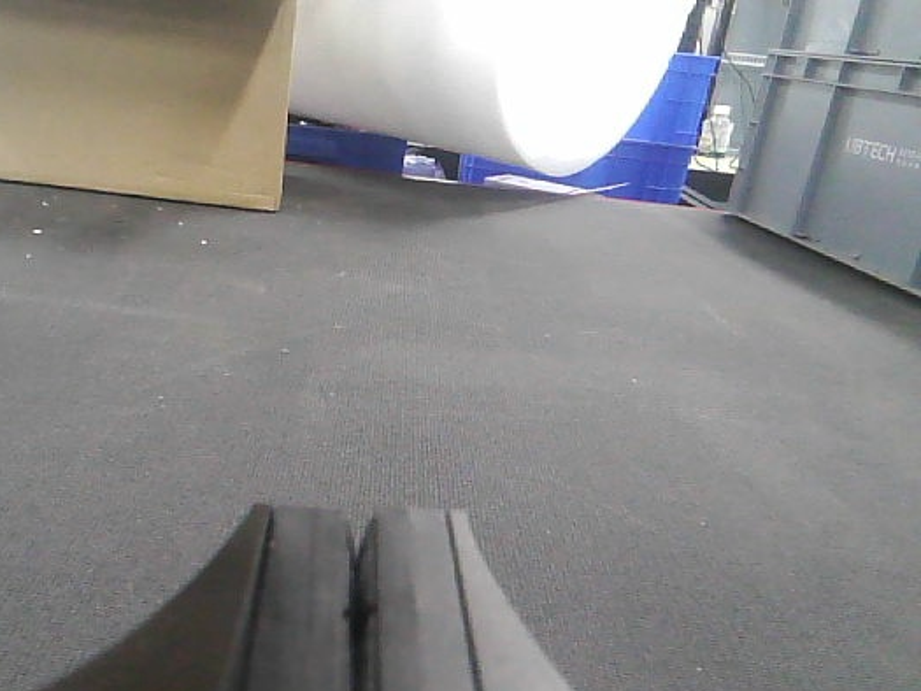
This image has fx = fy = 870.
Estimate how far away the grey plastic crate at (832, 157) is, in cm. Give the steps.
Real size: about 22.3 cm
Endpoints: (825, 251), (840, 57)
Apparent size = sqrt((840 - 825)^2 + (251 - 57)^2) = 195 px
Distance from the camera = focal length * real size / apparent size = 870 * 22.3 / 195 = 99.5 cm
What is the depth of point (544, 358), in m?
0.619
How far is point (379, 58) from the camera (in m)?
1.051
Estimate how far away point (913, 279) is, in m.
0.889
